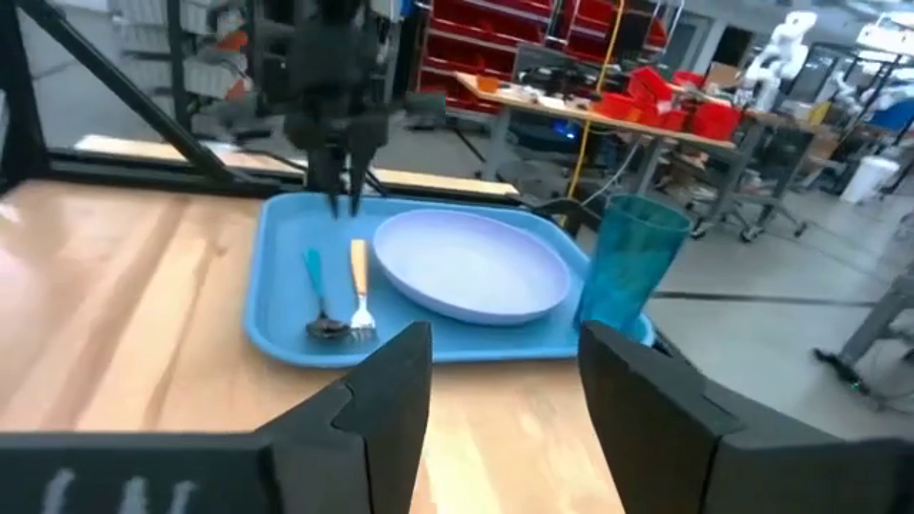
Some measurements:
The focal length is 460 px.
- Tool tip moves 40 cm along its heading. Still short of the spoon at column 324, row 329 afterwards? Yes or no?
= no
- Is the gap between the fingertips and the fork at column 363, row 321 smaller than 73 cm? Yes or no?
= yes
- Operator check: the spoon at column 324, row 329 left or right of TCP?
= left
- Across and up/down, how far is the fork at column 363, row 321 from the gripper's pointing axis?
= 10.6 cm to the left; 16.2 cm down
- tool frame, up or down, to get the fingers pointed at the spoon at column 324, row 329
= down
